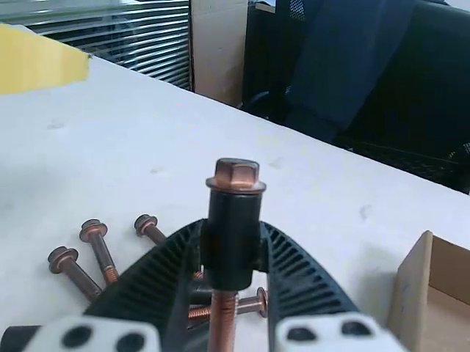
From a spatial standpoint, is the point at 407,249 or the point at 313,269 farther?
the point at 407,249

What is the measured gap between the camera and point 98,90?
0.485 m

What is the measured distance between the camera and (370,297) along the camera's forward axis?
9.87 inches

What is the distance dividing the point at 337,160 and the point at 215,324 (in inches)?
12.27

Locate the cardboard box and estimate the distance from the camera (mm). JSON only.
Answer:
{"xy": [440, 293], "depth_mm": 260}

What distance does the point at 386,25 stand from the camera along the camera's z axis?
0.528 metres

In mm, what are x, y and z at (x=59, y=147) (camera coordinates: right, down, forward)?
(-193, -30, 349)

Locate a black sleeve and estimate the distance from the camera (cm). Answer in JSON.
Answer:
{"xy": [232, 223], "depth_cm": 11.5}

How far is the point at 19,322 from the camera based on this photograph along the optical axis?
194 mm

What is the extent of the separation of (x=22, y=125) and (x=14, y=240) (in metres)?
0.190

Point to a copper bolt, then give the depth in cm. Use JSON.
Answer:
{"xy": [233, 174], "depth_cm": 11.2}

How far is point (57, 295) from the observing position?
0.694ft

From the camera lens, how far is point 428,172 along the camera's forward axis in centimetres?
70.3

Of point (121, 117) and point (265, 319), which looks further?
point (121, 117)

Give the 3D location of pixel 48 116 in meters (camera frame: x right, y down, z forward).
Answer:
(-0.235, -0.072, 0.401)

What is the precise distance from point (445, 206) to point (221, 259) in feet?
1.075

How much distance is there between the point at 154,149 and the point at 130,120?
79mm

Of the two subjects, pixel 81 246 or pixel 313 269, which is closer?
pixel 313 269

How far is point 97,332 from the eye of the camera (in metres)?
0.072

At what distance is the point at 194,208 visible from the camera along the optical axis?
293 millimetres
